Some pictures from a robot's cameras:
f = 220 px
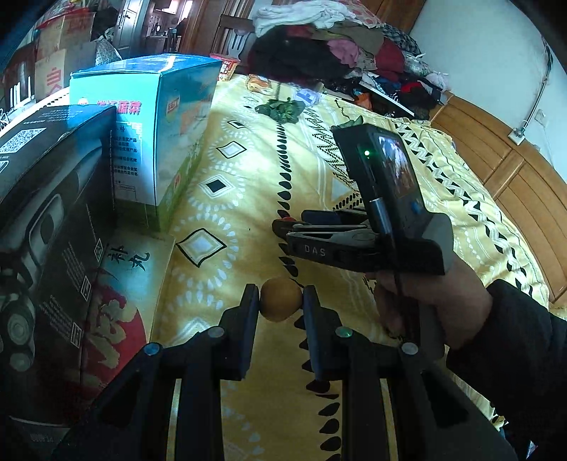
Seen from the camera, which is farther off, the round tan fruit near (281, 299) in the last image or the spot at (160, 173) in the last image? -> I think the spot at (160, 173) in the last image.
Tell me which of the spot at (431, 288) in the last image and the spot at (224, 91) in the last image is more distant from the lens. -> That's the spot at (224, 91) in the last image.
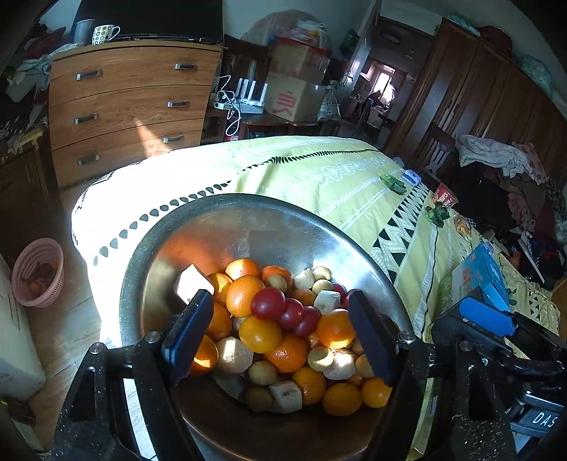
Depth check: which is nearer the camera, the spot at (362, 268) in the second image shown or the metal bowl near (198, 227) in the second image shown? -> That's the metal bowl near (198, 227) in the second image shown.
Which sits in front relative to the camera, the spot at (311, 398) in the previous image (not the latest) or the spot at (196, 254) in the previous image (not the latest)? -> Closer: the spot at (311, 398) in the previous image (not the latest)
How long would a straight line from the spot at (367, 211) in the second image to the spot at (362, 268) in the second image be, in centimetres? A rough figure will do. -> approx 28 cm
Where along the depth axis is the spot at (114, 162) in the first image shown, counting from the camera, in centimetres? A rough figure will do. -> It's about 11 cm away.
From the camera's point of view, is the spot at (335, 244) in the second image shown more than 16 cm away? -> Yes
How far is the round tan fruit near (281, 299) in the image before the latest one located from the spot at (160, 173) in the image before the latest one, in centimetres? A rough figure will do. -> About 12 cm apart.
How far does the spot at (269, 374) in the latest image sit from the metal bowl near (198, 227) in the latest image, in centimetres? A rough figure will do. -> It's about 15 cm.
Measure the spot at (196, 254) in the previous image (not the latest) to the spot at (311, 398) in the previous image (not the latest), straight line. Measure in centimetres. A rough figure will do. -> Approximately 15 cm.
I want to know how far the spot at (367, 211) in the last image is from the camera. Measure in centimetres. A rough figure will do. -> 50 cm.
